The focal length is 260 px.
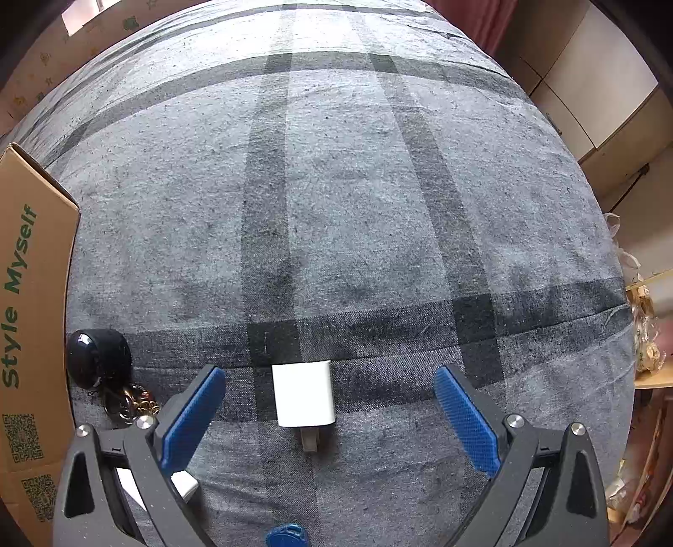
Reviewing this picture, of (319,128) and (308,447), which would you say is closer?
(308,447)

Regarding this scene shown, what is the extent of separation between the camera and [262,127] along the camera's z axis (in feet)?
0.552

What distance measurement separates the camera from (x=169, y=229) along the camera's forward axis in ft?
0.479

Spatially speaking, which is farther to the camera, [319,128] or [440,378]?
[319,128]

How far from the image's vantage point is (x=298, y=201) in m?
0.151

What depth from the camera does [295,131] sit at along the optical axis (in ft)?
0.547

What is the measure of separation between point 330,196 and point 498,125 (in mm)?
210

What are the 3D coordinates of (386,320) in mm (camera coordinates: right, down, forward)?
(29, 15, 135)

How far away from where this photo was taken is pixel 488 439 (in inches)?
2.39

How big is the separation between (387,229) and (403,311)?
0.049 m

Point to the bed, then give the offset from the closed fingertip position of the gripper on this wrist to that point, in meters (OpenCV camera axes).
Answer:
[358, 211], offset (0.015, -0.085, 0.022)

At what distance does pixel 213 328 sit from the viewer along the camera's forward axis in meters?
0.131

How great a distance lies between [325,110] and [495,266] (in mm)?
176

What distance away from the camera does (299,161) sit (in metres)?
0.159

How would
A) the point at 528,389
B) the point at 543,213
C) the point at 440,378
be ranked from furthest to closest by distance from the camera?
the point at 543,213 → the point at 528,389 → the point at 440,378

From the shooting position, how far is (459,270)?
14.3 centimetres

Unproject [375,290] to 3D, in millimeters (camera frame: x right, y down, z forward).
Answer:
(24, -1, 138)

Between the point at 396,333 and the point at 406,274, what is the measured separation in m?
0.034
